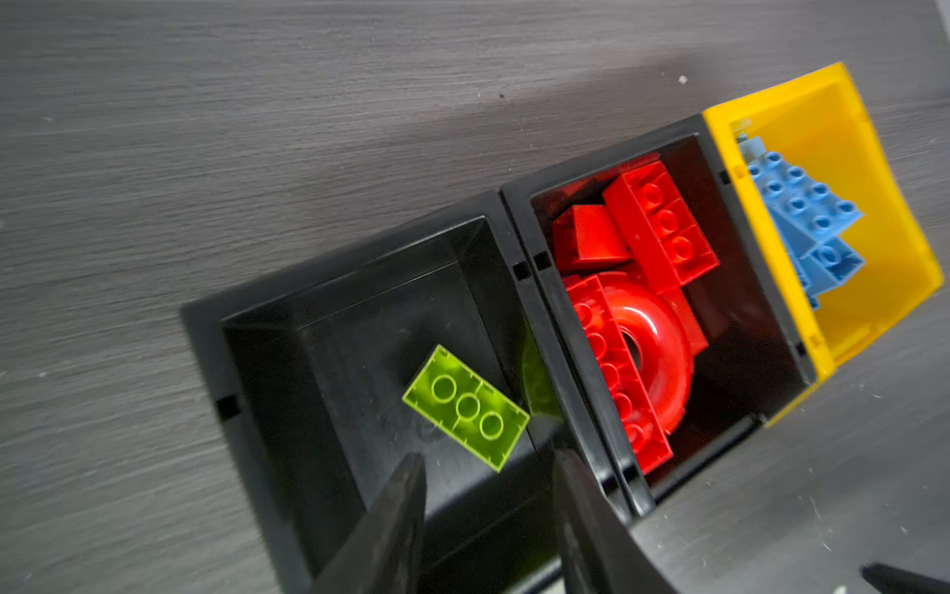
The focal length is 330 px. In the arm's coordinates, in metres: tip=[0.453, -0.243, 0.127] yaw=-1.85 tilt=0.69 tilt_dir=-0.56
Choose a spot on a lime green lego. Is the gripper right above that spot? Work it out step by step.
Lime green lego: pixel (466, 406)
Spot straight below the gripper: (449, 422)
Error right in the image ≈ 0.009 m
Error up in the image ≈ 0.007 m
Image right, in the arm's axes = (cos(yaw), sin(yaw)) = (cos(-1.85), sin(-1.85)) = (-0.276, -0.961)
Image up, in the arm's axes = (-sin(yaw), cos(yaw)) = (0.961, -0.276)
Move = error right · image right + error up · image up = 0.009 · (-0.276, -0.961) + 0.007 · (0.961, -0.276) = (0.004, -0.011) m
Target = tip + move = (0.453, -0.243) + (0.004, -0.011) = (0.457, -0.254) m
Distance to move = √(0.004² + (-0.011)²) = 0.012 m
Lined up (within 0.02 m)? 0.012 < 0.02, so yes
